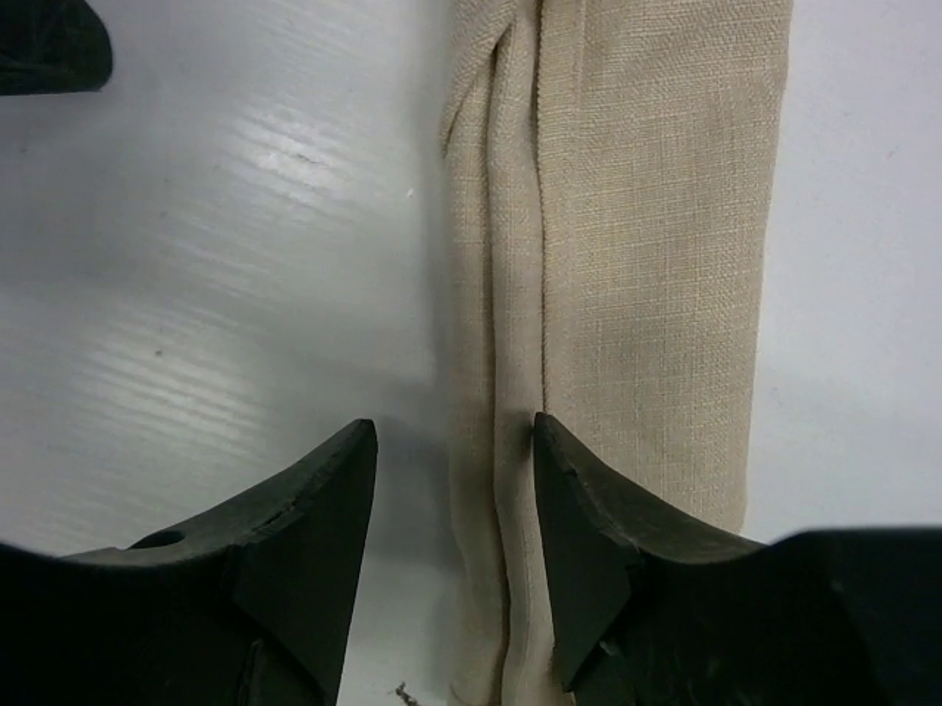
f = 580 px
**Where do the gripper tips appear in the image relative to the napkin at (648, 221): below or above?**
Below.

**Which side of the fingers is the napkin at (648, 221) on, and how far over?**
Right 54 millimetres.

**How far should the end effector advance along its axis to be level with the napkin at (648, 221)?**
51 millimetres.

